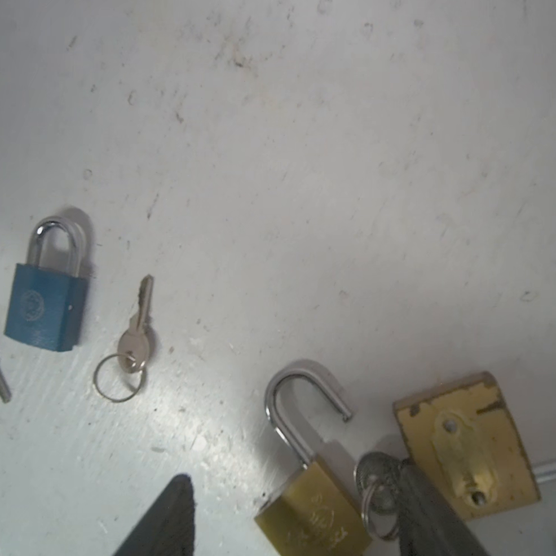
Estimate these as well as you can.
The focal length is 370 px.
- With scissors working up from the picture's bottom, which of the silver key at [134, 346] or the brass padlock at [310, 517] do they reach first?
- the brass padlock
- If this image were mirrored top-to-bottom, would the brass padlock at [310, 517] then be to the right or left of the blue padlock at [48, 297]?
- right
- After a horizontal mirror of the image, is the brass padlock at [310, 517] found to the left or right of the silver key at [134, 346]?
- left
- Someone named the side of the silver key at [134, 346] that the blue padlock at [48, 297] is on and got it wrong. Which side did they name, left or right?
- right
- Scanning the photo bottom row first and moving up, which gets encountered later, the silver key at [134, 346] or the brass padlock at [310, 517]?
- the silver key
